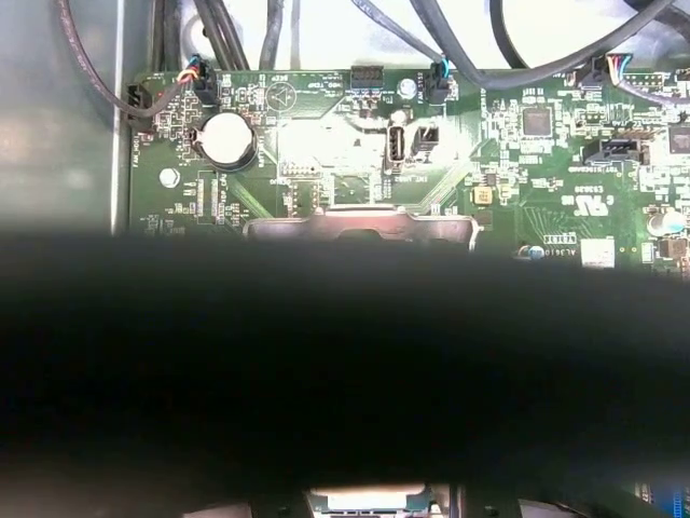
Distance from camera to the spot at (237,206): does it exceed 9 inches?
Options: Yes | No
No
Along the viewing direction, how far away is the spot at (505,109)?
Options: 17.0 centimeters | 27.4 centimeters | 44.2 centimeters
17.0 centimeters
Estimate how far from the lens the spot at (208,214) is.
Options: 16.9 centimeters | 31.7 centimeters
16.9 centimeters
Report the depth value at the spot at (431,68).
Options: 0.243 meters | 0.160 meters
0.160 meters
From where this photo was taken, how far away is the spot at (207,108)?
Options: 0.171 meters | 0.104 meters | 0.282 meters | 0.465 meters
0.171 meters
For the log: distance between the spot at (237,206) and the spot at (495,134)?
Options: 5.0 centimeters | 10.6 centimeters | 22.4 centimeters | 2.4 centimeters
10.6 centimeters
